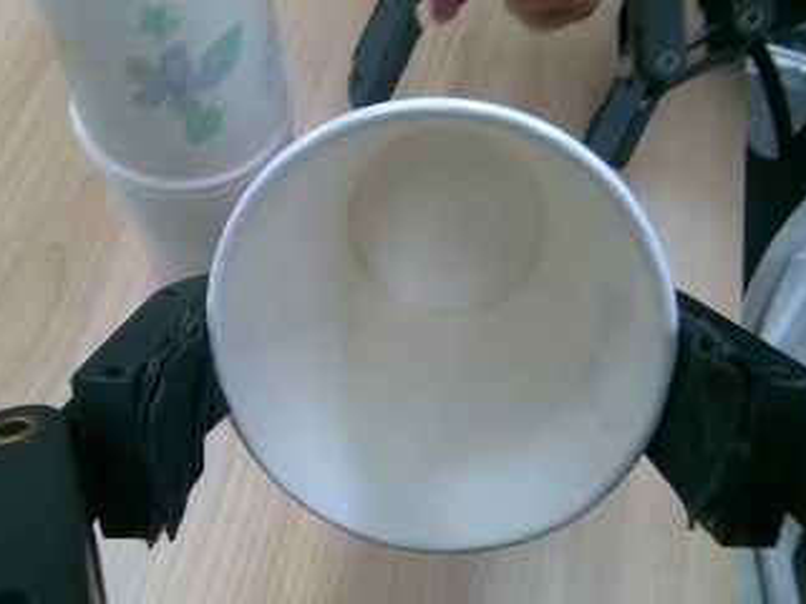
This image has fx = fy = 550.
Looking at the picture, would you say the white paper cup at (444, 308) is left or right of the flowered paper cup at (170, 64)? right
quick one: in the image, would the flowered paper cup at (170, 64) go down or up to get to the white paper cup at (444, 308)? down
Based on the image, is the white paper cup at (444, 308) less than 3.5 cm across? no
